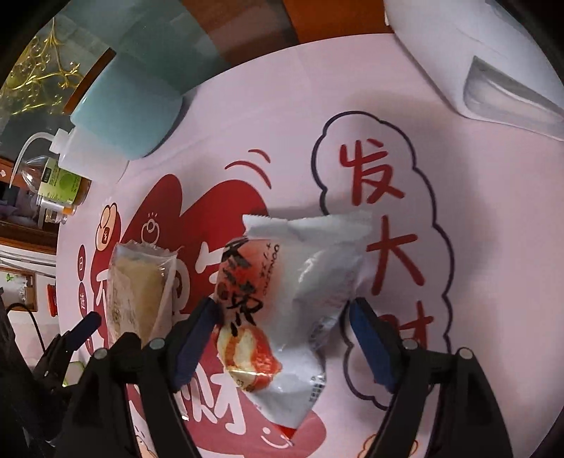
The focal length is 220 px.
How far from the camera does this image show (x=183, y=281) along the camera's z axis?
166 millimetres

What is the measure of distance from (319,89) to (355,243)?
0.146m

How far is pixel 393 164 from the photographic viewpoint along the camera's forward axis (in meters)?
0.126

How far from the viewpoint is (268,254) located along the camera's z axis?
10.1 cm

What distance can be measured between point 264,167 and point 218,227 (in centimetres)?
5.8

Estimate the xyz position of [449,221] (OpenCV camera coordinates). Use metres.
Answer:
(0.108, -0.014, 0.109)

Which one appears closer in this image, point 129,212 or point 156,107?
point 156,107

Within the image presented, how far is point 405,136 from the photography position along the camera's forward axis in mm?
125

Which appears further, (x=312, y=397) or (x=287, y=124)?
(x=287, y=124)

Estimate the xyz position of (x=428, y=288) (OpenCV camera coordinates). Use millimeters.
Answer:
(90, 28, 109)

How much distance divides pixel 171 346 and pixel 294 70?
24.0 cm

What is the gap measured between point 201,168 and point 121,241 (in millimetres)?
141

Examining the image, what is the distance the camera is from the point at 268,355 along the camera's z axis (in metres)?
0.091

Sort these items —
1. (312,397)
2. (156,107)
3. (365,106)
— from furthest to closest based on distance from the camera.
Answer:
(156,107)
(365,106)
(312,397)

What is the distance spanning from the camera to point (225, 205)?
0.163 metres

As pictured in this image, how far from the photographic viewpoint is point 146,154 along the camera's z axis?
0.210 metres

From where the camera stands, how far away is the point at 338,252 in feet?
0.311

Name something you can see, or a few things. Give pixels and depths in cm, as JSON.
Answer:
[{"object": "bread packet", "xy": [141, 292], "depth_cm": 14.1}]
